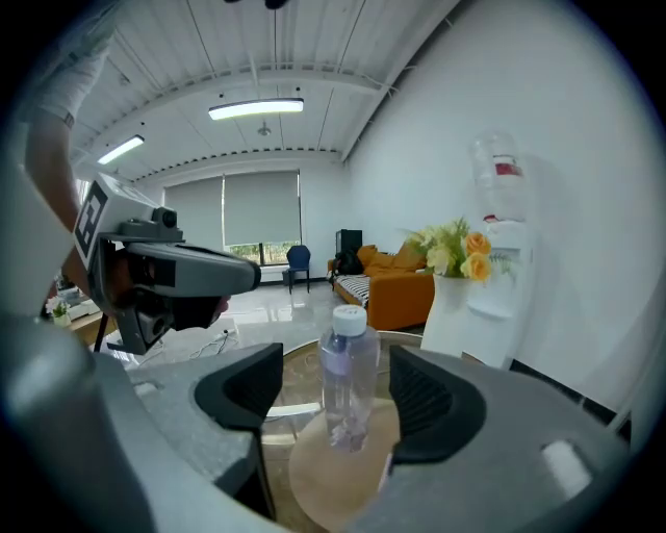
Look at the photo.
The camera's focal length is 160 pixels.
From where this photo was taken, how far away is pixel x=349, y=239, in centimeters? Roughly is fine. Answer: 284
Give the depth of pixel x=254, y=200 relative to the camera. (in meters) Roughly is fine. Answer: 3.09
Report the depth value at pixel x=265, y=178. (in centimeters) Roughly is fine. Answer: 309
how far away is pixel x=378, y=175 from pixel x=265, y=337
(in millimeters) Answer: 2510
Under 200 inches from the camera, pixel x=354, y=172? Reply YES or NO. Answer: YES.
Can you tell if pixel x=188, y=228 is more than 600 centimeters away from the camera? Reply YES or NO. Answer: NO.
